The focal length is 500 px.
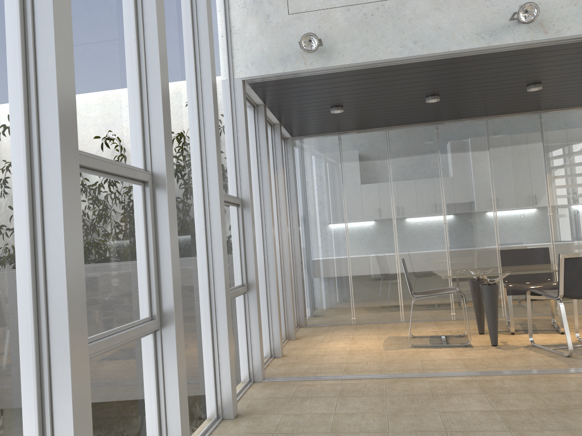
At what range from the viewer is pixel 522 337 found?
5.42 m

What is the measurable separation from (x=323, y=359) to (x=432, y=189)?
9.88 ft

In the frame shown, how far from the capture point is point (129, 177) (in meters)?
2.47

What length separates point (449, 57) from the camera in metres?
4.32

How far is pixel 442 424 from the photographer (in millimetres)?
3110

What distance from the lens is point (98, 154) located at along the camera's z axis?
2.23 m

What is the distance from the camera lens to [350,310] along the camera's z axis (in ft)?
22.9

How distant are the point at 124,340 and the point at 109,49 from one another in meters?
1.37

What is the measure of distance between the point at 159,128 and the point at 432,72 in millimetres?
3035

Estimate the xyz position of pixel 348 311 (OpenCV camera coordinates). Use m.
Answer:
(0.80, 1.30, 6.99)

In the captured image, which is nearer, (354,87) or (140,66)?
(140,66)

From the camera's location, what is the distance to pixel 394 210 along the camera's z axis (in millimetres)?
6994

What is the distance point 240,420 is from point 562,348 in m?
3.23

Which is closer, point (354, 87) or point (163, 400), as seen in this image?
point (163, 400)

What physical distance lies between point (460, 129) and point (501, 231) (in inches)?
58.4

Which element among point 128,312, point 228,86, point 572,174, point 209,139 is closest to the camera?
point 128,312

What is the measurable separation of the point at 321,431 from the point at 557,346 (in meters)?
3.00

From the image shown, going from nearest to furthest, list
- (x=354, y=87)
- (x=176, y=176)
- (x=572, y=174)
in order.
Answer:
(x=176, y=176) < (x=354, y=87) < (x=572, y=174)

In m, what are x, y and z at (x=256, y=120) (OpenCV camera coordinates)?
(-0.38, -1.05, 5.42)

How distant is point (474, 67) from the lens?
4679 millimetres

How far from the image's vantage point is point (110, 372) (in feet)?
7.17

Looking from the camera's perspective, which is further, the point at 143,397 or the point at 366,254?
the point at 366,254

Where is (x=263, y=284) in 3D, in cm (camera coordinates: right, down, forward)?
(-29, 69, 523)
